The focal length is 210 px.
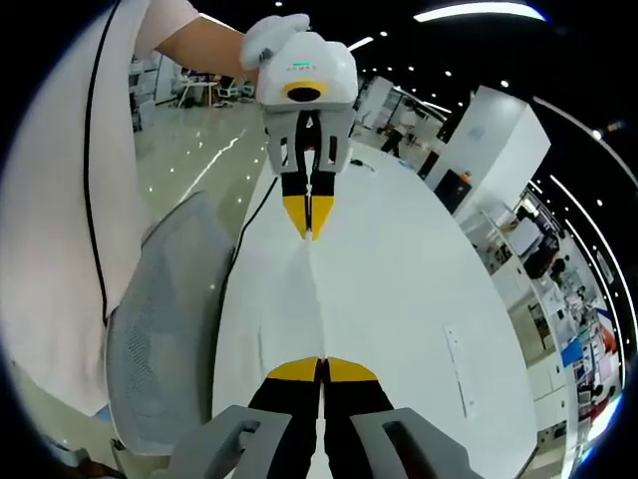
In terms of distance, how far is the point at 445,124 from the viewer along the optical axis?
2626 mm

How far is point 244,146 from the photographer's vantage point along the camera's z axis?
3242 millimetres

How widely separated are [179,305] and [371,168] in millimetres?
1213

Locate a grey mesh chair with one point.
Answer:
(164, 329)

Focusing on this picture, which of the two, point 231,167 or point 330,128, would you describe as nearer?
point 330,128

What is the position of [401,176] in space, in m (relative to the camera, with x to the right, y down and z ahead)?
(0.572, -0.560, 1.327)

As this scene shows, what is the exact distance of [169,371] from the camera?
204mm

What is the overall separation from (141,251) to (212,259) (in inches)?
7.22

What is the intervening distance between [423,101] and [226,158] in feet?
18.870

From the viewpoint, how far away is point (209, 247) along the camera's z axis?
1.300 ft

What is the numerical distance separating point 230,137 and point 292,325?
4.206 metres

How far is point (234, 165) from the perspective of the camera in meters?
2.747

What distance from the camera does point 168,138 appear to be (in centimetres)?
277.4

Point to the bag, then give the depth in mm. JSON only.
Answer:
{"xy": [313, 299], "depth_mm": 444}

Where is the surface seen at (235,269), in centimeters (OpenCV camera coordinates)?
(-18.0, 3.0, 42.5)

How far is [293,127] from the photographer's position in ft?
0.540

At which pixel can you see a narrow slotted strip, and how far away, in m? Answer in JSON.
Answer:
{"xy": [457, 369], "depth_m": 0.425}

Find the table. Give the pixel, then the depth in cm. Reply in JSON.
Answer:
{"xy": [399, 299], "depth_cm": 52.8}

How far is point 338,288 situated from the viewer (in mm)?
486

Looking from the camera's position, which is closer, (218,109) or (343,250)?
(343,250)

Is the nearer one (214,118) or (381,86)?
(214,118)
